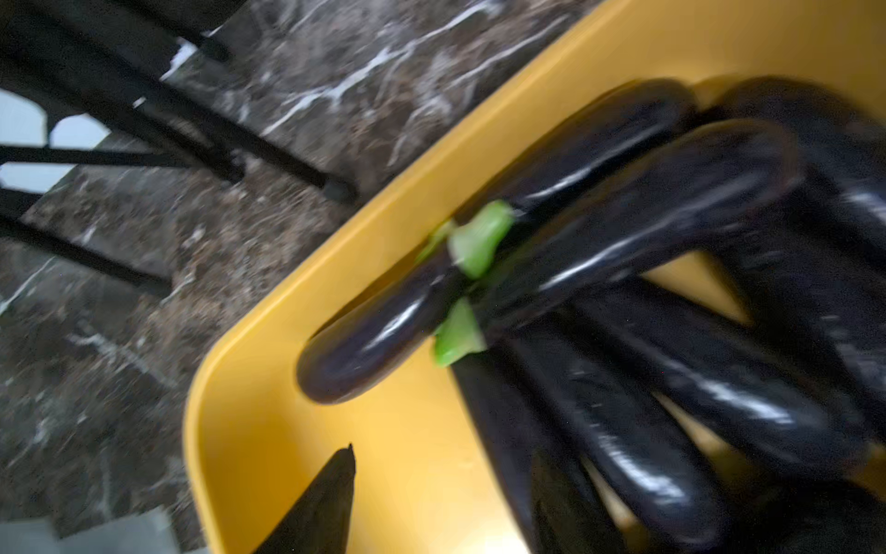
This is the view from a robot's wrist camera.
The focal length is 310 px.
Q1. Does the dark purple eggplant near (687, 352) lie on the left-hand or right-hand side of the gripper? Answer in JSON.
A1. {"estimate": "right"}

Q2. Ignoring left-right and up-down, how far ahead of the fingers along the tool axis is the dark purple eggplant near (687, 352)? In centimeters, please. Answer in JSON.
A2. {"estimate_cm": 4.1}

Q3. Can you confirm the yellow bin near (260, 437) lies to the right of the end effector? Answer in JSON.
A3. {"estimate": false}

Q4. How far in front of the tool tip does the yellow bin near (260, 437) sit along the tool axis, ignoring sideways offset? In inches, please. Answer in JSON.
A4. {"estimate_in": 2.8}

